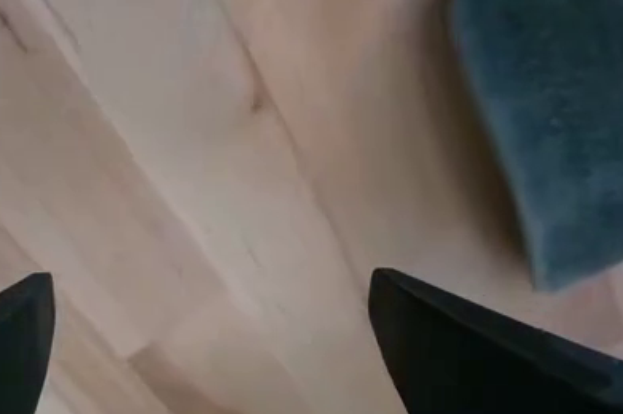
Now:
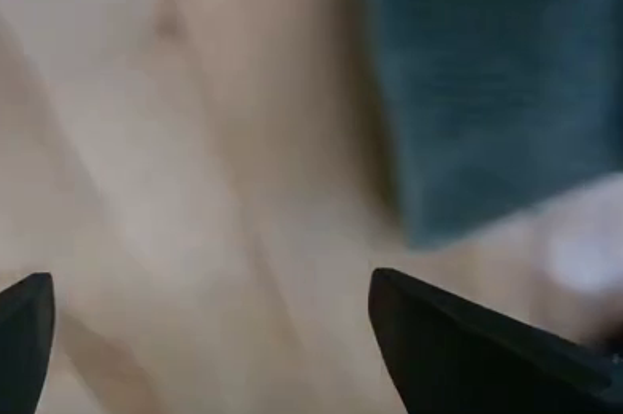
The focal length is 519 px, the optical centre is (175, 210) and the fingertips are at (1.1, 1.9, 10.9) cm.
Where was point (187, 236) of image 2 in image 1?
[295, 294]
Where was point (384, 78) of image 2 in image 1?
[492, 124]
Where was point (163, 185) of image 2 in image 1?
[266, 246]
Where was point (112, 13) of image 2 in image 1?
[204, 98]
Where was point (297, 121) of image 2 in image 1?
[398, 173]
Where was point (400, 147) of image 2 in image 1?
[518, 191]
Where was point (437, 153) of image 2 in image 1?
[559, 194]
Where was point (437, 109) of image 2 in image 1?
[554, 148]
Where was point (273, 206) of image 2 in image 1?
[383, 257]
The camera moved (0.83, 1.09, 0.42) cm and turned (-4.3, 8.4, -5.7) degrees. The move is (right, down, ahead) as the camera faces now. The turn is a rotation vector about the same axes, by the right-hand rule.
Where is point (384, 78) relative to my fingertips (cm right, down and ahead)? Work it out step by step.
In image 1: (492, 124)
Lens distortion: small
Corrected for the turn = (492, 124) rotated by (4.3, -8.4, 5.7) degrees = (407, 118)
Shift in y = 118 - 78 = 40 px
Pixels from centre = 118 - 210 = -92 px
Depth = (focal length * move down - pixels from centre * move ahead) / shift = (519 * 1.09 - (-92) * 0.42) / 40 = (565.71 - (-38.64)) / 40 = 604.35 / 40 = 15.1 cm
Right of the camera = (x - centre x) * depth / focal length = (384 - 175) * 15.1 / 519 = 6.1 cm
Down from the camera = (y - centre y) * depth / focal length = (78 - 210) * 15.1 / 519 = -3.8 cm
From the fingertips = (right, down, depth) - fingertips = (6.1, -3.8, 15.1) - (1.1, 1.9, 10.9) = (5.0, -5.7, 4.2) cm
If I closed now, would that point be between the fingertips? no
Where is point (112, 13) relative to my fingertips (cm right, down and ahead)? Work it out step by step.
In image 1: (204, 98)
Lens distortion: small
Corrected for the turn = (204, 98) rotated by (4.3, -8.4, 5.7) degrees = (141, 56)
Shift in y = 56 - 13 = 43 px
Pixels from centre = 56 - 210 = -154 px
Depth = (focal length * move down - pixels from centre * move ahead) / shift = (519 * 1.09 - (-154) * 0.42) / 43 = (565.71 - (-64.68)) / 43 = 630.39 / 43 = 14.7 cm
Right of the camera = (x - centre x) * depth / focal length = (112 - 175) * 14.7 / 519 = -1.8 cm
Down from the camera = (y - centre y) * depth / focal length = (13 - 210) * 14.7 / 519 = -5.6 cm
From the fingertips = (right, down, depth) - fingertips = (-1.8, -5.6, 14.7) - (1.1, 1.9, 10.9) = (-2.9, -7.5, 3.8) cm
If I closed now, would that point be between the fingertips? no
